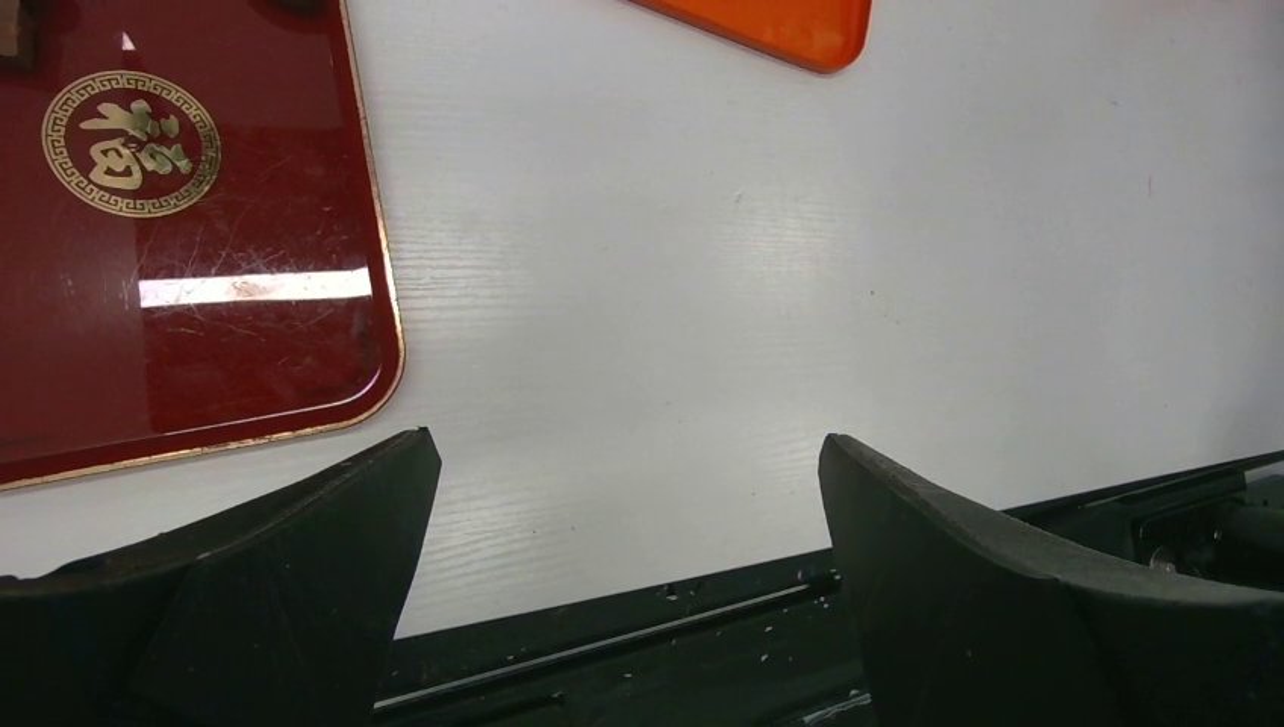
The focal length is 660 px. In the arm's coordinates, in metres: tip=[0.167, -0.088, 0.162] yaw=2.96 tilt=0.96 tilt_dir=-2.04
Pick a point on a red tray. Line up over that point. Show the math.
Red tray: at (202, 324)
Spot straight below the gripper: (514, 411)
Gap right in the image: about -0.122 m
Gap up in the image: about 0.035 m
Image right, in the arm's axes = (cos(yaw), sin(yaw)) = (cos(2.96), sin(2.96)) = (-0.984, 0.181)
Image up, in the arm's axes = (-sin(yaw), cos(yaw)) = (-0.181, -0.984)
Move = gap right * image right + gap up * image up = -0.122 * (-0.984, 0.181) + 0.035 * (-0.181, -0.984) = (0.114, -0.057) m
Goal = tip + move = (0.167, -0.088) + (0.114, -0.057) = (0.281, -0.145) m
Distance to move = sqrt(0.114^2 + (-0.057)^2) = 0.127 m
Lined up before moving (within 0.02 m)? 0.127 >= 0.02, so no
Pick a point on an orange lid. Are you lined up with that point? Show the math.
Orange lid: at (809, 31)
Spot straight below the gripper: (514, 411)
Gap right in the image: about 0.158 m
Gap up in the image: about 0.206 m
Image right, in the arm's axes = (cos(yaw), sin(yaw)) = (cos(2.96), sin(2.96)) = (-0.984, 0.181)
Image up, in the arm's axes = (-sin(yaw), cos(yaw)) = (-0.181, -0.984)
Move = gap right * image right + gap up * image up = 0.158 * (-0.984, 0.181) + 0.206 * (-0.181, -0.984) = (-0.193, -0.174) m
Goal = tip + move = (0.167, -0.088) + (-0.193, -0.174) = (-0.026, -0.262) m
Distance to move = sqrt((-0.193)^2 + (-0.174)^2) = 0.260 m
Lined up (within 0.02 m)? 0.260 >= 0.02, so no
